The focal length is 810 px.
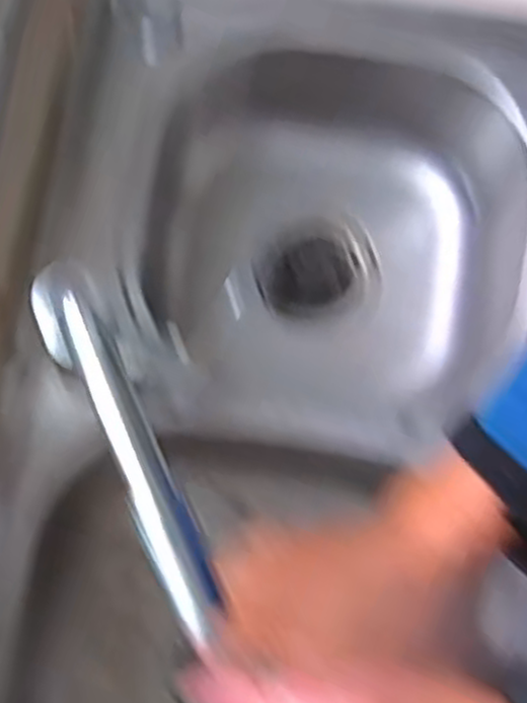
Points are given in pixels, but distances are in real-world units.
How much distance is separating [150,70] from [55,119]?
0.278 ft

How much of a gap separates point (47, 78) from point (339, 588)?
0.447 m

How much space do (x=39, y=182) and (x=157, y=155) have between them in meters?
0.099

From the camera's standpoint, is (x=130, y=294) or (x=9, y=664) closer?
(x=130, y=294)

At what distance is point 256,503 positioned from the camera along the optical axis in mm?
714

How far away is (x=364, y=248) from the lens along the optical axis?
0.774 meters

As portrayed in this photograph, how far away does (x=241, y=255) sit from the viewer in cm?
73.3

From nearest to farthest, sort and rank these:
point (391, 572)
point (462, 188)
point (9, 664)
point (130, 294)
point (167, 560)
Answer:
point (167, 560) → point (391, 572) → point (130, 294) → point (9, 664) → point (462, 188)

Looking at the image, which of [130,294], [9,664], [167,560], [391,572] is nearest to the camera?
[167,560]

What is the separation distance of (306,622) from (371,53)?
1.466ft

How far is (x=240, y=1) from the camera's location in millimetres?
636

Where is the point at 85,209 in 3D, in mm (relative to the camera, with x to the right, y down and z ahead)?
(-147, -116, 661)

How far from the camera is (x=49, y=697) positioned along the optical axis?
65.5 cm

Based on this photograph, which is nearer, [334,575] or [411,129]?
[334,575]

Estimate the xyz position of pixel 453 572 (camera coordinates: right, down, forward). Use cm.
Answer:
(9.8, 11.6, 42.6)

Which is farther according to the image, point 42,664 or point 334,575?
point 42,664

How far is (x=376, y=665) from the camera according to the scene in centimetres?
42.9

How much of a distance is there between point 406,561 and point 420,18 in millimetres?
432

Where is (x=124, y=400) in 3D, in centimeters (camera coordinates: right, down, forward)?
(-7.0, 2.5, 39.8)

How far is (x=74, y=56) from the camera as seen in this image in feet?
2.077

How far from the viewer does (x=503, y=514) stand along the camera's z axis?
1.369 feet

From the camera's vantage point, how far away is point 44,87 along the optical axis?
634mm

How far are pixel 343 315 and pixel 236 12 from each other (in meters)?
0.269
